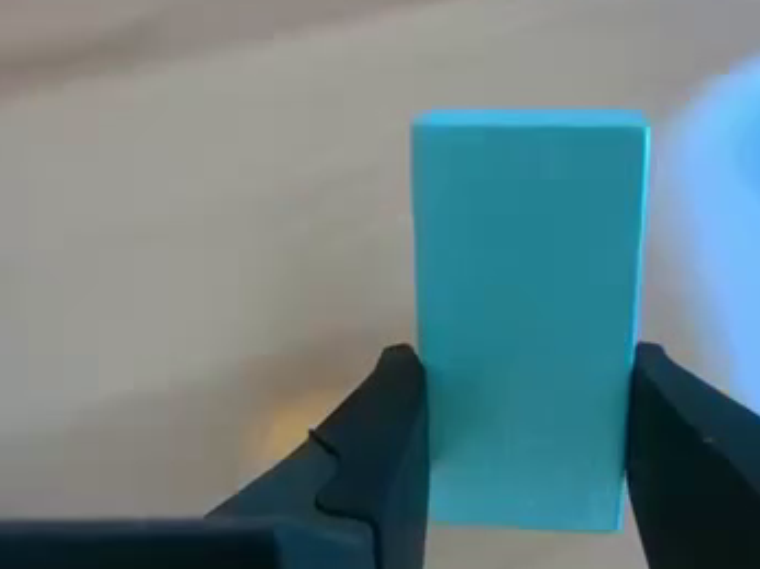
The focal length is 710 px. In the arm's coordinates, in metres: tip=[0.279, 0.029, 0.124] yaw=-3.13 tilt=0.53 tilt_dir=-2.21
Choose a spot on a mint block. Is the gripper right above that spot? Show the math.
Mint block: pixel (528, 311)
Going straight down, the gripper lands at: (520, 390)
Offset right in the image ≈ -0.006 m
Offset up in the image ≈ 0.012 m
Image right, in the arm's axes = (cos(yaw), sin(yaw)) = (cos(-3.13), sin(-3.13)) = (-1.000, -0.012)
Image up, in the arm's axes = (-sin(yaw), cos(yaw)) = (0.012, -1.000)
Move = offset right × image right + offset up × image up = -0.006 × (-1.000, -0.012) + 0.012 × (0.012, -1.000) = (0.006, -0.012) m
Goal = tip + move = (0.279, 0.029) + (0.006, -0.012) = (0.285, 0.017) m
Distance to move = √(0.006² + (-0.012)²) = 0.013 m
Lined up (within 0.02 m)? 0.013 < 0.02, so yes
